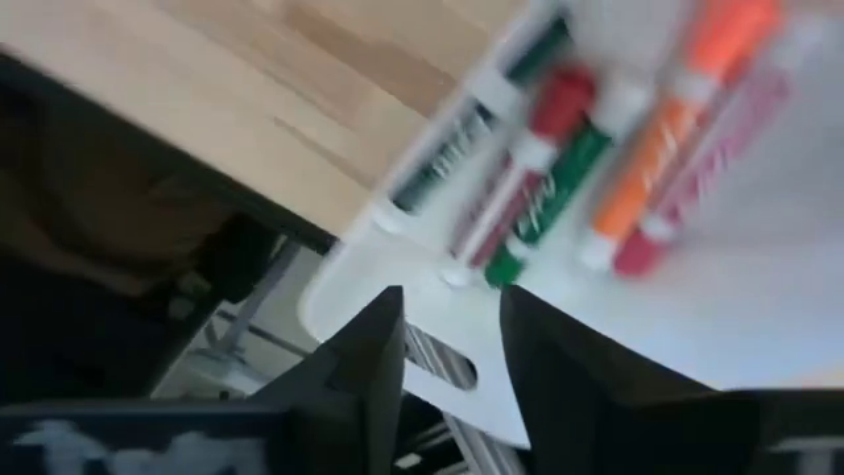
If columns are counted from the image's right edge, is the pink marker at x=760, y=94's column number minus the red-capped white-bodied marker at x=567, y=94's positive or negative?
negative
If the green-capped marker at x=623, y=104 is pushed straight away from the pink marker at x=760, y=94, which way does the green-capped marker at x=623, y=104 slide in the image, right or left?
left
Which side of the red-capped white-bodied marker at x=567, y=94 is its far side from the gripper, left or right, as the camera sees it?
right
